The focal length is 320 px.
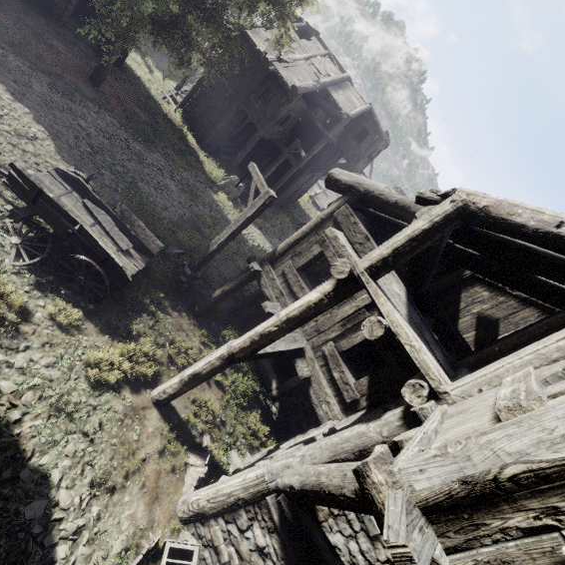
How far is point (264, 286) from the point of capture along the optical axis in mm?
8860

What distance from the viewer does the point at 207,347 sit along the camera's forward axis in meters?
9.74

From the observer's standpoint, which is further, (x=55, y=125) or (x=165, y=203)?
(x=165, y=203)

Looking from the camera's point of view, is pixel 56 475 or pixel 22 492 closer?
pixel 22 492

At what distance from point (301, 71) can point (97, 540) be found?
22.7 m

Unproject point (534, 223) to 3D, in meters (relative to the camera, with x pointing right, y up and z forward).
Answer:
(2.96, 0.70, 3.80)

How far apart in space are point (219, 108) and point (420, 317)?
1920 cm

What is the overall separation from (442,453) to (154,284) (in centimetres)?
889

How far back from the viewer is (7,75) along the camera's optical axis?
10.1 m

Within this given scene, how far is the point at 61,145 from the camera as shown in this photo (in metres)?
10.0

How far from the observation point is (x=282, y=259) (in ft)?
28.9

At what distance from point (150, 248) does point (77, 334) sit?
299cm

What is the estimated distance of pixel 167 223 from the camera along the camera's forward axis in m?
11.4

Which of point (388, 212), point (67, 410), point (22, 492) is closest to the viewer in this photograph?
point (22, 492)

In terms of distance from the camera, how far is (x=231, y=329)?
11.4 metres

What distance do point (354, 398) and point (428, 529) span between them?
16.9ft

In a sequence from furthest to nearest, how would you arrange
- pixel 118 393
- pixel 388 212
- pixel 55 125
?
pixel 55 125, pixel 388 212, pixel 118 393

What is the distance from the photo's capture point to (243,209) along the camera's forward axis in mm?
20482

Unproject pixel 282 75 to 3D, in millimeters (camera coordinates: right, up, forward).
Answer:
(10, 11780, 18287)

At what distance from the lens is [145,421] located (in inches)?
261

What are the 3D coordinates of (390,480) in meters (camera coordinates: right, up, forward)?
(0.76, -1.39, 2.24)

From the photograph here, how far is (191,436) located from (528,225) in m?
7.46

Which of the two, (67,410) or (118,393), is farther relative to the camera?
(118,393)
